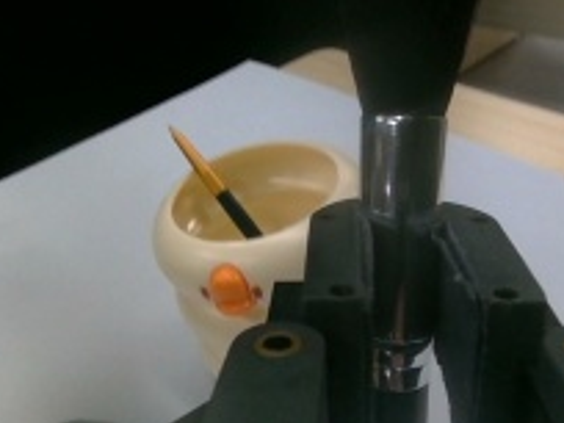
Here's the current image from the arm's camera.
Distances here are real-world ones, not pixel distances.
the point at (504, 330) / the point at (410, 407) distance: 2.8 cm
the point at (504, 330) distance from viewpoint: 6.8 cm
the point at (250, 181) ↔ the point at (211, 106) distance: 30.3 cm
